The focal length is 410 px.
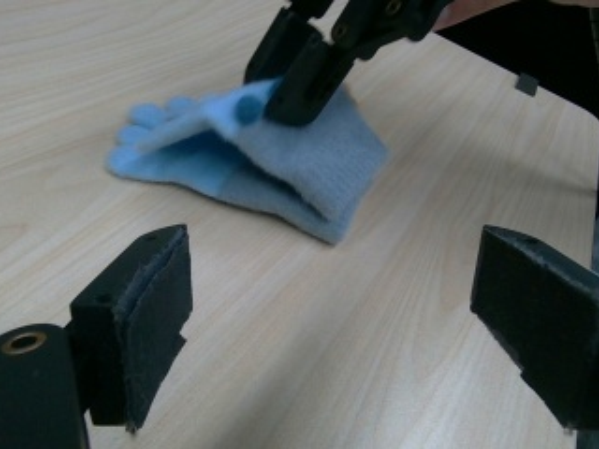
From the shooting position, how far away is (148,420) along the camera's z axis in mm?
134

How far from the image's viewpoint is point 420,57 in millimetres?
400

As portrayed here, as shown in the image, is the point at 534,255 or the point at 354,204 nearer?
the point at 534,255

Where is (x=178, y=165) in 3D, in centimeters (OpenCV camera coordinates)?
(-6.0, -2.9, 20.1)

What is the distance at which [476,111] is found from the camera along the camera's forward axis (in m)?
0.353

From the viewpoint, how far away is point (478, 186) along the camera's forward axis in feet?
0.907

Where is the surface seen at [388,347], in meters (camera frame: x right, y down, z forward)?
(0.038, 0.053, 0.176)

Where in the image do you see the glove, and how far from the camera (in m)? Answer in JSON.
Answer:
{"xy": [276, 173], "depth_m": 0.188}

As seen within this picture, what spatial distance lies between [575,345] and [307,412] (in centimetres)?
10.3

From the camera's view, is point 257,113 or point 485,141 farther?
point 485,141

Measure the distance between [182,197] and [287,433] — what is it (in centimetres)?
11.9

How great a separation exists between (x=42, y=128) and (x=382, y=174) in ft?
0.633

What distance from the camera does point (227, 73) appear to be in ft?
0.949

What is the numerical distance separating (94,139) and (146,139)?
0.038 m

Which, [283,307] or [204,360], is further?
[283,307]

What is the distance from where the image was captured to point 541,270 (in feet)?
0.254

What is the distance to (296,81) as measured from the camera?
0.167 m

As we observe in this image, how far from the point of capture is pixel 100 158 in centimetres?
20.5
